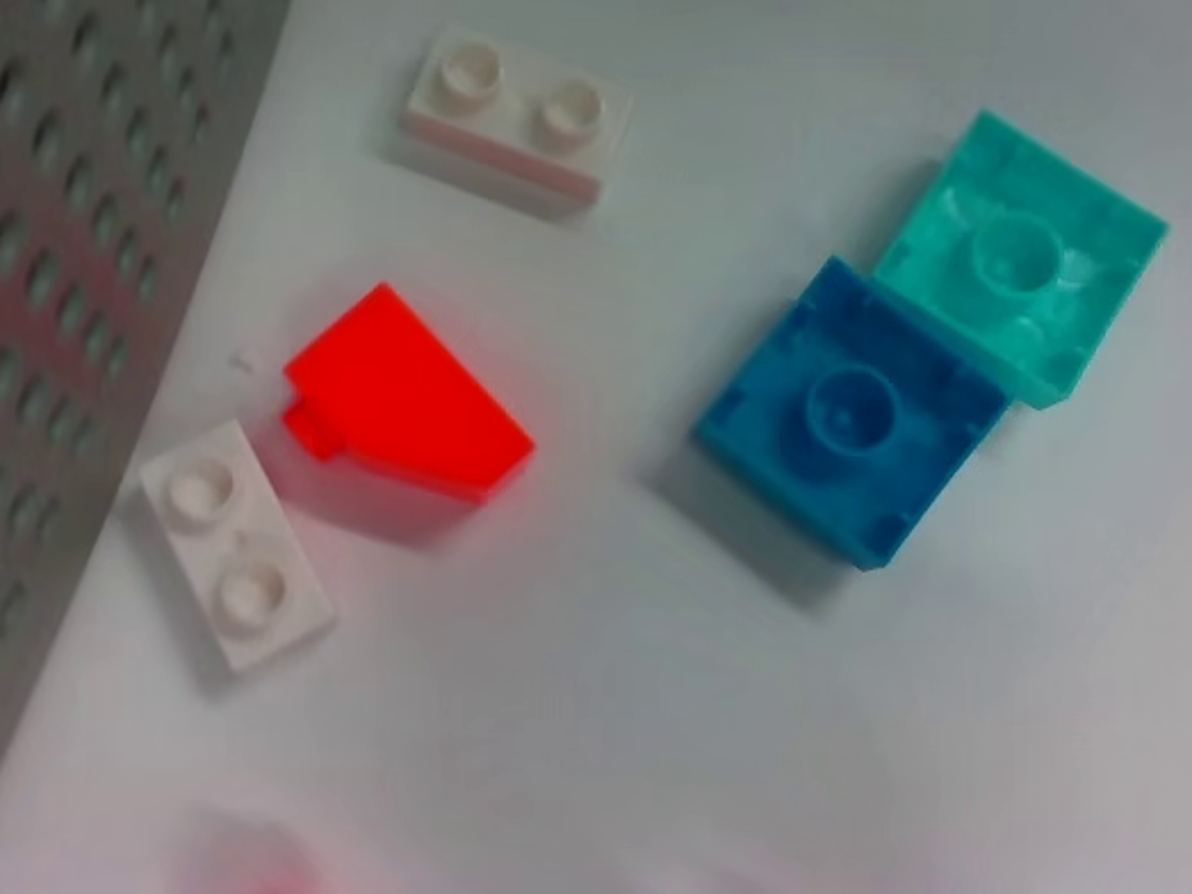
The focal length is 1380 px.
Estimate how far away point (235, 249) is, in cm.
21.0
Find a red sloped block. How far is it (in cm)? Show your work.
Pixel: (384, 393)
Endpoints: (320, 338), (469, 498)
Size in the image = √((469 − 320)² + (498 − 338)²) = 219 px
Real size ≈ 3.0 cm
Distance = focal length × real size ÷ size in the image = 1380 × 3.0 ÷ 219 = 18.9 cm
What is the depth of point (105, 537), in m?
0.198
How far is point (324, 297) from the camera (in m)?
0.208
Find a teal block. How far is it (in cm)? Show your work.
Pixel: (1022, 254)
Endpoints: (919, 203), (1111, 323)
Size in the image = √((1111 − 919)² + (323 − 203)²) = 226 px
Real size ≈ 3.1 cm
Distance = focal length × real size ÷ size in the image = 1380 × 3.1 ÷ 226 = 18.9 cm
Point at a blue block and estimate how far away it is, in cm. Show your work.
Pixel: (848, 416)
Endpoints: (781, 508), (923, 329)
Size in the image = √((923 − 781)² + (508 − 329)²) = 228 px
Real size ≈ 3.3 cm
Distance = focal length × real size ÷ size in the image = 1380 × 3.3 ÷ 228 = 20.0 cm
